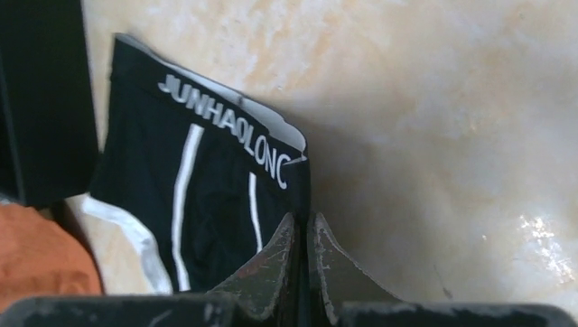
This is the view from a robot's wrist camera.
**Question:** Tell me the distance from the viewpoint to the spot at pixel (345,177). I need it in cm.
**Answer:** It's roughly 24.4 centimetres from the lens.

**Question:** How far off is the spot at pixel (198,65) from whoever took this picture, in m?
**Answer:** The spot at pixel (198,65) sits about 0.308 metres away.

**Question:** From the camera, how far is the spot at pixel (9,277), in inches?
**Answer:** 21.1 inches from the camera.

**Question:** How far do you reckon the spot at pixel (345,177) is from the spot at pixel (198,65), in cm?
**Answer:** The distance is about 15.0 centimetres.

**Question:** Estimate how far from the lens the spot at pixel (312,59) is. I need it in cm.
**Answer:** 24.3 centimetres.

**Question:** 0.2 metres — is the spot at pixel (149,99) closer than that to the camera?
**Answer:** no

